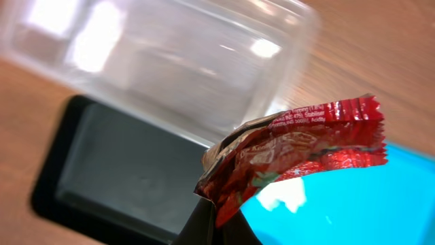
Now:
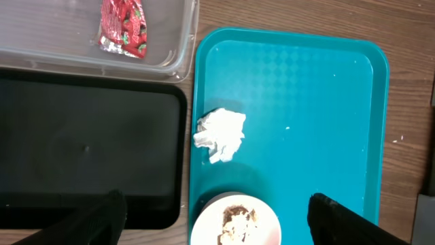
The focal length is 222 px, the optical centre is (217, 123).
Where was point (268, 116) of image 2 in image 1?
[312, 206]
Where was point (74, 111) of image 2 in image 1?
[147, 146]
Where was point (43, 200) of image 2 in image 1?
[99, 209]
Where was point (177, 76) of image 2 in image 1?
hidden
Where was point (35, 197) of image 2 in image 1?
[94, 203]
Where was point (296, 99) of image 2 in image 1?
[345, 199]
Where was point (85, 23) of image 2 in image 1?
[180, 77]
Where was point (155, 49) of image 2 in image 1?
[230, 115]
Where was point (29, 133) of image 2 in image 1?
[108, 152]
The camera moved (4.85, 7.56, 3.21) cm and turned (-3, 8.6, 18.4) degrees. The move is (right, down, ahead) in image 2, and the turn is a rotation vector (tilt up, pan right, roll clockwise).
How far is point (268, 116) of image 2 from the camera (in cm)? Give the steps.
Match in image 1: (312, 206)
Lens distortion: small
Without the rotation = (312, 206) rotated by (3, -8.6, -18.4) degrees = (292, 162)
Parallax in y = 162 − 116 = 46 px
Pixels from centre = 162 − 123 = 39 px
Depth = (focal length × move down − pixels from centre × move ahead) ÷ parallax = (222 × 7.56 − 39 × 3.21) ÷ 46 = (1678.32 − 125.19) ÷ 46 = 1553.13 ÷ 46 = 33.8 cm
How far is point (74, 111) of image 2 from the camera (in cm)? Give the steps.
Match in image 1: (147, 146)
Lens distortion: small
Without the rotation = (147, 146) rotated by (3, -8.6, -18.4) degrees = (119, 163)
Parallax in y = 163 − 111 = 52 px
Pixels from centre = 163 − 123 = 40 px
Depth = (focal length × move down − pixels from centre × move ahead) ÷ parallax = (222 × 7.56 − 40 × 3.21) ÷ 52 = (1678.32 − 128.4) ÷ 52 = 1549.92 ÷ 52 = 29.8 cm
